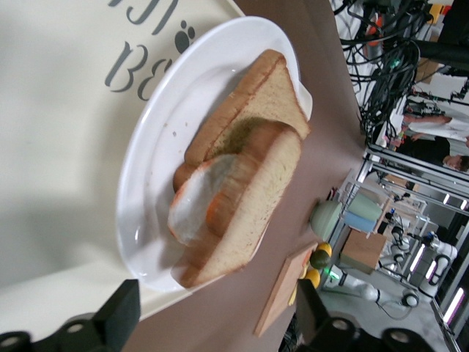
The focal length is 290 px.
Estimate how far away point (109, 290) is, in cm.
23.0
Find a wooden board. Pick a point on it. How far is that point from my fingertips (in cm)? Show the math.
Where the fingertips would meet: at (218, 286), depth ≈ 16.4 cm
Wooden board: at (292, 269), depth ≈ 79.7 cm
Ahead = object depth - fingertip depth = 79.7 - 16.4 = 63.3 cm
Right of the fingertips ≈ 16.6 cm
Down from the fingertips ≈ 19.1 cm
Total distance = √(ahead² + right² + down²) = √(63.3² + 16.6² + 19.1²) = 68.2 cm
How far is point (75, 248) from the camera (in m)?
0.19
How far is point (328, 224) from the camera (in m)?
0.78
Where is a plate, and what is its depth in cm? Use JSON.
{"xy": [209, 70], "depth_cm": 18.8}
